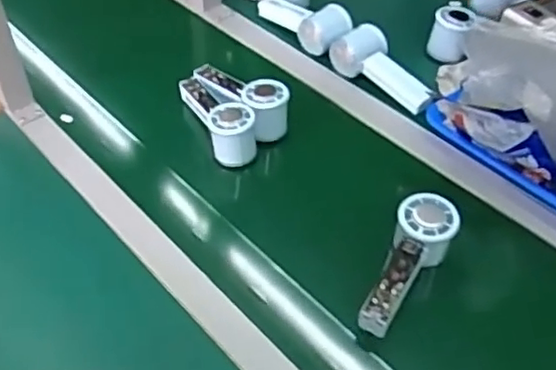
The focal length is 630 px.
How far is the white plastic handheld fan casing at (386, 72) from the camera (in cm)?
85.2
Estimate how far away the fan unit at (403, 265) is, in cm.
62.4
